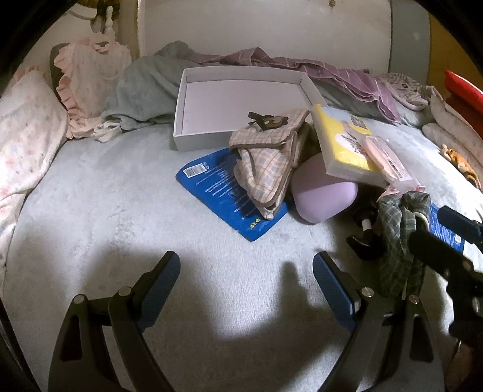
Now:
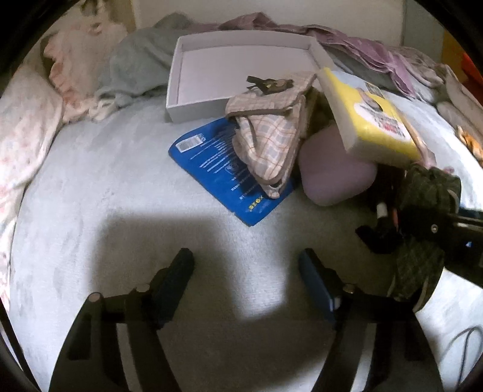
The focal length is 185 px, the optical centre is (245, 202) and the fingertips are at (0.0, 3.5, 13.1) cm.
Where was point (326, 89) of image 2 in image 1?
[316, 123]
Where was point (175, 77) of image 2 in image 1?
[181, 107]
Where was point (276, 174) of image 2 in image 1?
[270, 199]
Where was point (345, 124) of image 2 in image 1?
[329, 155]
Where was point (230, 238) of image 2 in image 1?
[235, 251]
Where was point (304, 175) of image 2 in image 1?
[296, 199]
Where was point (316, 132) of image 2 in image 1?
[305, 161]
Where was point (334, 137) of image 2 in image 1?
[321, 166]
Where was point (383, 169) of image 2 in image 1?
[363, 190]
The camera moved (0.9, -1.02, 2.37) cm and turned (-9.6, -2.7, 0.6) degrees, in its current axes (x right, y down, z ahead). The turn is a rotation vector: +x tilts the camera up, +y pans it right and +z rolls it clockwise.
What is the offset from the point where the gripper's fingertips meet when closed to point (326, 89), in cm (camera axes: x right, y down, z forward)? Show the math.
Match in image 1: (316, 123)
Lens distortion: too large to triangulate
Estimated depth ~ 11.9 cm
Right of the camera ~ 6.6 cm
Down from the camera ~ -9.2 cm
From the fingertips = (right, down, depth) - fingertips = (6.6, -9.2, 11.9) - (0.0, 3.5, 13.1) = (6.6, -12.7, -1.2) cm
If I closed now, would that point be between the fingertips? no
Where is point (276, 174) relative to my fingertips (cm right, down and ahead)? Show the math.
Match in image 1: (270, 199)
Lens distortion: small
Without the rotation = (270, 199) rotated by (9.6, 2.7, -0.6) degrees = (279, 167)
Parallax in y = 167 - 174 = -7 px, too small to triangulate
Estimated depth ~ 11.8 cm
Right of the camera = (x - centre x) * depth / focal length = (276 - 245) * 11.8 / 185 = 2.0 cm
Down from the camera = (y - centre y) * depth / focal length = (174 - 202) * 11.8 / 185 = -1.8 cm
From the fingertips = (right, down, depth) - fingertips = (2.0, -1.8, 11.8) - (0.0, 3.5, 13.1) = (2.0, -5.3, -1.3) cm
If I closed now, would that point be between the fingertips? no
